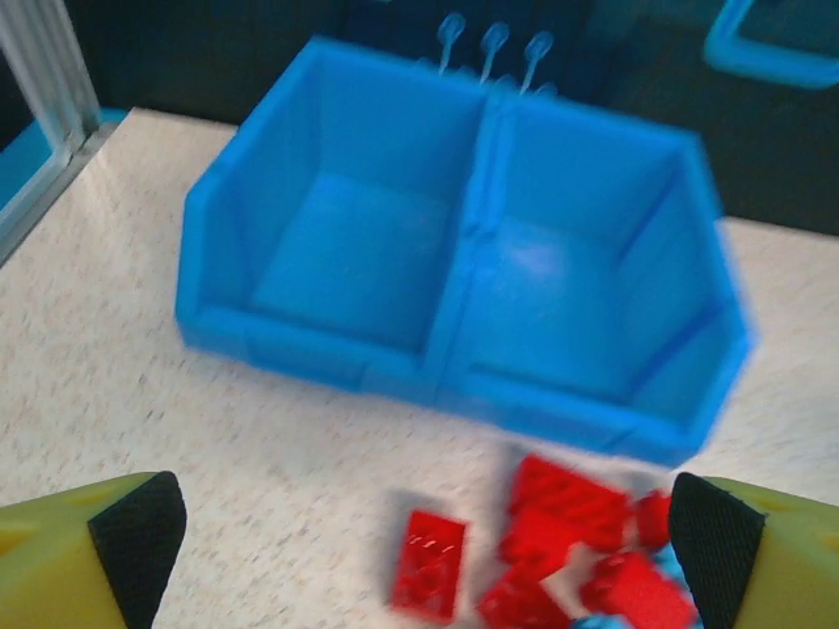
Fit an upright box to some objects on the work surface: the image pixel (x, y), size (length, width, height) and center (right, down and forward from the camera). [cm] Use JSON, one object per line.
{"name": "blue plastic bin", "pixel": [549, 269], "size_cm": [30.3, 23.4, 11.2], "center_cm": [3.3, -4.9, 35.5]}

